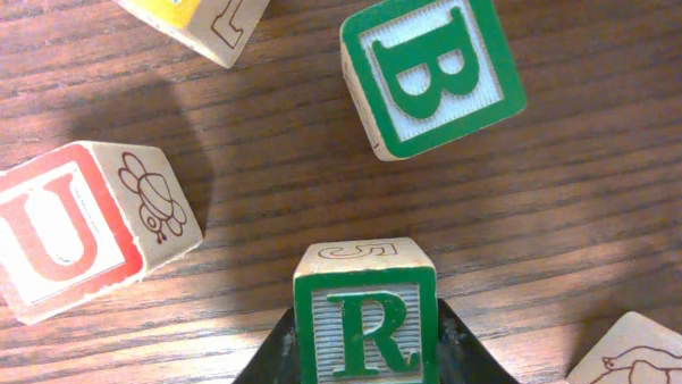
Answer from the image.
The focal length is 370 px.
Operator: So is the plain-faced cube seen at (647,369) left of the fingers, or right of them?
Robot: Confirmed: right.
